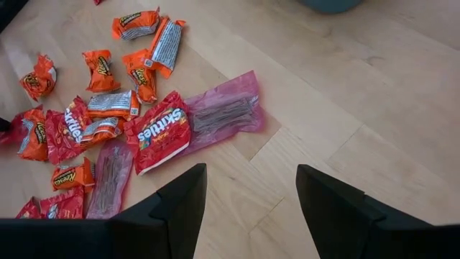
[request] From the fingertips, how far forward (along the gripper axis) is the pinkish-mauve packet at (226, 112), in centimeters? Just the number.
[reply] 13.7
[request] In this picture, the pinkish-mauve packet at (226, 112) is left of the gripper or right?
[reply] left
